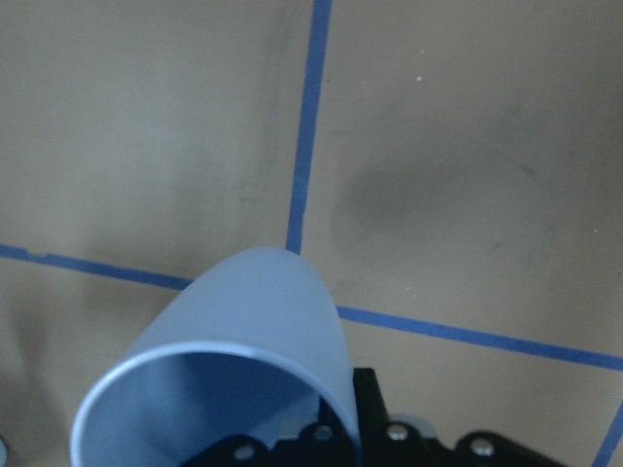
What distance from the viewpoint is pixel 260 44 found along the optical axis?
25.4cm

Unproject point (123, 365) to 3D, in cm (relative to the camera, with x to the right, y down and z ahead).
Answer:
(-4.9, 3.4, 11.6)

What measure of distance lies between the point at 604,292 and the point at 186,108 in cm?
27.8

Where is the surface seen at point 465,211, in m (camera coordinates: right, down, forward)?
(0.091, -0.013, 0.270)

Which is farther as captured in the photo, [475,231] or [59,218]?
[59,218]

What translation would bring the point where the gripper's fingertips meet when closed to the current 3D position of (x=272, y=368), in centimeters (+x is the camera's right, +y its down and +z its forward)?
(-3.0, 0.2, 3.9)

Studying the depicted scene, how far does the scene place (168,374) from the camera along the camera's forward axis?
0.556ft

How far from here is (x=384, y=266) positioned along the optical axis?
0.289 meters

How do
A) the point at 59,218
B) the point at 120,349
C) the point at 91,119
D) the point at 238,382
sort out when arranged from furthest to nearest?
1. the point at 120,349
2. the point at 59,218
3. the point at 91,119
4. the point at 238,382

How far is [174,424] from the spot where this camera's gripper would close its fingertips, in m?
0.063

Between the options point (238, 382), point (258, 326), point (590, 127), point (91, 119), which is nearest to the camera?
point (258, 326)

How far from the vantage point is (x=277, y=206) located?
0.285 metres

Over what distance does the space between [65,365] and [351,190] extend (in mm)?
264

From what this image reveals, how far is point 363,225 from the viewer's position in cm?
28.1

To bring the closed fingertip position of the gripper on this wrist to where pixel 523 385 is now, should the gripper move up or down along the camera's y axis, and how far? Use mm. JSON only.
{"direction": "down", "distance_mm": 45}

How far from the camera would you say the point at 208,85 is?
0.872 feet

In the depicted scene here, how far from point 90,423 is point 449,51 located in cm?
23.4

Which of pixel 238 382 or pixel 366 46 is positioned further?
pixel 366 46

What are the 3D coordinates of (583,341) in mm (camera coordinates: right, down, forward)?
(172, 69, 288)

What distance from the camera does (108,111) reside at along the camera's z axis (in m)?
0.279

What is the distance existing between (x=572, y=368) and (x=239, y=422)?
9.09 inches

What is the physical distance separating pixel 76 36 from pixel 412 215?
227 mm

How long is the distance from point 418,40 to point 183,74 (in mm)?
135

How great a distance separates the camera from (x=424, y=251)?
281mm

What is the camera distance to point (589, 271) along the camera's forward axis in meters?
0.273

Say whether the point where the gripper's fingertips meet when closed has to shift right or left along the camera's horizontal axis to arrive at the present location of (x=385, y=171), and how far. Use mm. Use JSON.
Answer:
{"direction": "right", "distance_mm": 31}

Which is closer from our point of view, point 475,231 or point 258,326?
point 258,326
